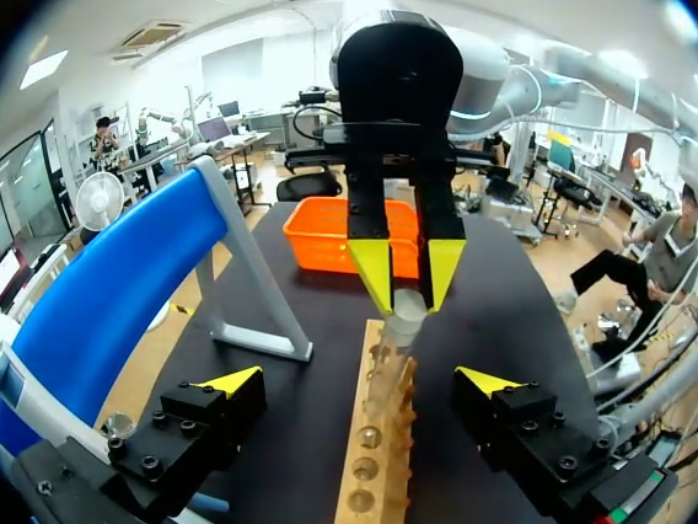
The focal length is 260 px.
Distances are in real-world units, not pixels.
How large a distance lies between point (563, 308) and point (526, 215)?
2.958ft

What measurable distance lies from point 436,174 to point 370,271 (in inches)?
3.41

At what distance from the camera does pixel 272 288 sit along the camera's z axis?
0.897ft

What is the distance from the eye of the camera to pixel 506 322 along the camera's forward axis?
383mm

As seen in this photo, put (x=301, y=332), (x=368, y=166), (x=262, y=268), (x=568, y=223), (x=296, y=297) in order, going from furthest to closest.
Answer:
(x=568, y=223) → (x=296, y=297) → (x=301, y=332) → (x=262, y=268) → (x=368, y=166)

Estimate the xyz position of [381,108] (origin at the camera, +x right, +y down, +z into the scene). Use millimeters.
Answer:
(21, -104, 154)

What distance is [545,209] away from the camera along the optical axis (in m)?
2.48

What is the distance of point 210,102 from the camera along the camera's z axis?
2450 millimetres

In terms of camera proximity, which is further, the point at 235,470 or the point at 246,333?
the point at 246,333

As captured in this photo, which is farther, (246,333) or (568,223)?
(568,223)

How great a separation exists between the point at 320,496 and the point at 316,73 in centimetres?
552.7

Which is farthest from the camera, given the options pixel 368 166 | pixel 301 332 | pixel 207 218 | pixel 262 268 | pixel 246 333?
pixel 246 333

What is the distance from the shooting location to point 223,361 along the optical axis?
13.12 inches

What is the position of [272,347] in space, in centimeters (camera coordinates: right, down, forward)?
(-10.8, 11.9, 34.1)

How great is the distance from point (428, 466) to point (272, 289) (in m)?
0.27

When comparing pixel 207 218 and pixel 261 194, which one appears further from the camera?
pixel 261 194

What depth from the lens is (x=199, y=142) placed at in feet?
6.89

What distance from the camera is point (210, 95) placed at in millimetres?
2414

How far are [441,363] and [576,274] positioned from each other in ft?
5.27

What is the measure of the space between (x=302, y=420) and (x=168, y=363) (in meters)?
0.24

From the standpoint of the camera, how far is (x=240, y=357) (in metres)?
0.34

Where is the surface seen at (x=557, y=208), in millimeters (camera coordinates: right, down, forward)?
(2824, -779, 2673)

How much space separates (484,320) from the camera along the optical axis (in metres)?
0.39
